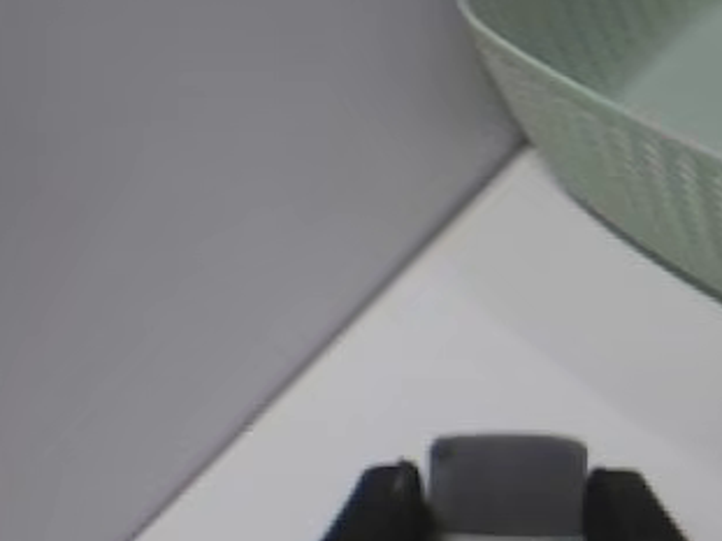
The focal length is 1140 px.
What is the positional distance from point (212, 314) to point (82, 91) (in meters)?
0.091

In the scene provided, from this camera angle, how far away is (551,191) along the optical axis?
41.8 centimetres

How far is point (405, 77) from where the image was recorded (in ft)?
1.254

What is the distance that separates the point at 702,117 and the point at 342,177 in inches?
5.36

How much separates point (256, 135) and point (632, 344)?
0.451ft

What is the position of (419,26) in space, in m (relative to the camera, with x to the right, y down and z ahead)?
(0.019, -0.081, 0.376)

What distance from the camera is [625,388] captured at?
0.359 m

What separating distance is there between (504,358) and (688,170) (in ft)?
0.353

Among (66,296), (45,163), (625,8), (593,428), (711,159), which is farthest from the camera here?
(625,8)

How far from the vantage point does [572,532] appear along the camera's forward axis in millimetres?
111

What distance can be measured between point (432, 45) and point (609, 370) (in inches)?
4.87

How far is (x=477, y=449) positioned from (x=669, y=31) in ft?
1.159

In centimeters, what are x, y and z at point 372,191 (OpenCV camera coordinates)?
(0.4, -2.7, 39.4)

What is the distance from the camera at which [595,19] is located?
411 mm

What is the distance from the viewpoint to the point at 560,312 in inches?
15.15

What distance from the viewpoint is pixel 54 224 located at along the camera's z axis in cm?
32.0

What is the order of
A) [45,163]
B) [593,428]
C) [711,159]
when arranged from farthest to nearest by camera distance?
[593,428] → [45,163] → [711,159]

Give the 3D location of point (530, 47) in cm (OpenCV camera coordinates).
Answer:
(5.9, -7.8, 39.3)

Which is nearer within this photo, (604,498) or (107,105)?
(604,498)

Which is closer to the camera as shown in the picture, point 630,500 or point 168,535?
point 630,500

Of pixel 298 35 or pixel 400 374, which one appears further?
pixel 400 374

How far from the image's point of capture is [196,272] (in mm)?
359

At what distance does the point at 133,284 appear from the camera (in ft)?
1.135
